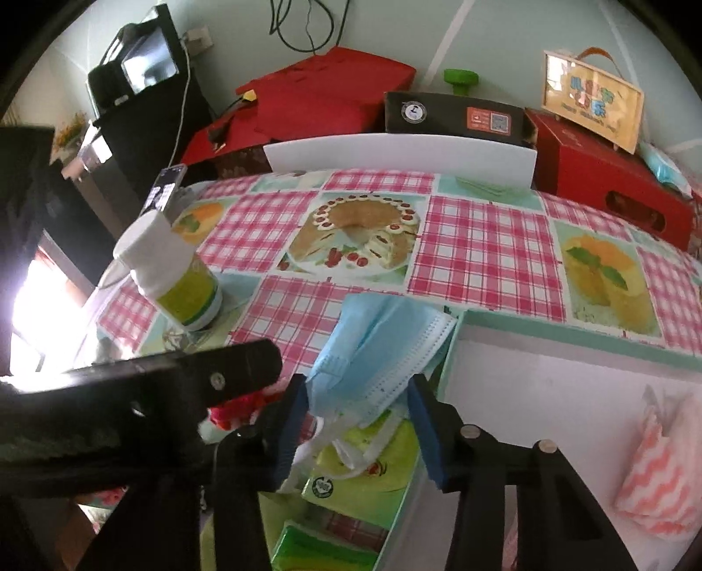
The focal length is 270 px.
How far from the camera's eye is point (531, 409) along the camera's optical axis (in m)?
0.124

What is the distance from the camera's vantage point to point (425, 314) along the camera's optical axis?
0.149m

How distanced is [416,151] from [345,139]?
0.328ft

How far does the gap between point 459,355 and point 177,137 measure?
0.721 meters

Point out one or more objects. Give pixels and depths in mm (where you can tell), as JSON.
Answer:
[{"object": "mask", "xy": [377, 352], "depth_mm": 132}, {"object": "tray", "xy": [456, 352]}, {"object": "green packets", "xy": [364, 475], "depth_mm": 106}]

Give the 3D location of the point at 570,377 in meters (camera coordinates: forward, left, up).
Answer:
(0.126, -0.135, -0.043)

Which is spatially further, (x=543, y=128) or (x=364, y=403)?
(x=543, y=128)

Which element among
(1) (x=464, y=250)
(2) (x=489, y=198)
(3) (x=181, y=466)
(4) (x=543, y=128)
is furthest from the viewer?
(4) (x=543, y=128)

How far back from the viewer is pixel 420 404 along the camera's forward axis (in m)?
0.098

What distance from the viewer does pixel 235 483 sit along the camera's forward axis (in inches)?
2.22

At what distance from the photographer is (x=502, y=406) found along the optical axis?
0.425ft

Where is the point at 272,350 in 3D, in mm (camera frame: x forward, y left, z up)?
(110, 35, -17)

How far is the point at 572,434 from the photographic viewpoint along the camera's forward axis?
0.351ft

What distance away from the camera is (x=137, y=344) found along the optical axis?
0.706ft

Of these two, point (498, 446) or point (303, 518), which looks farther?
point (303, 518)

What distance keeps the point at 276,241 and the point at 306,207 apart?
5.4cm

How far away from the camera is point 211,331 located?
0.207 meters

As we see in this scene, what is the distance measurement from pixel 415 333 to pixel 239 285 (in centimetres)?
16.7
